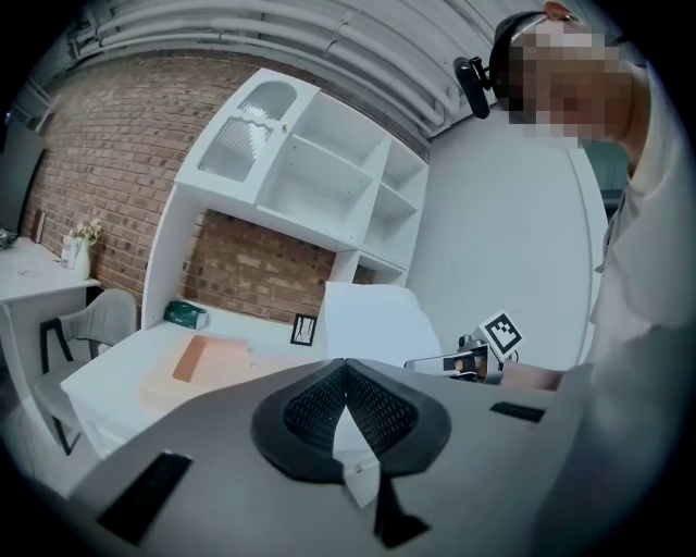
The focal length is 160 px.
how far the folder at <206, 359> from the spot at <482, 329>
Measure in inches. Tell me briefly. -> Straight line: 27.4 in.
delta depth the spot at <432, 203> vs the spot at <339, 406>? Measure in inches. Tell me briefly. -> Around 41.4 in deeper.
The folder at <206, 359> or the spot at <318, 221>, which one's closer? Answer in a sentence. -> The folder at <206, 359> is closer.
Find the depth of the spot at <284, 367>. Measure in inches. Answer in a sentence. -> Its depth is about 21.2 in.
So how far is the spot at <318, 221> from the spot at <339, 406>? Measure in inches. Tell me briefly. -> Around 32.0 in, point to point.
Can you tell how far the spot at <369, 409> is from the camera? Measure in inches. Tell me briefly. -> Estimated at 3.1 in.
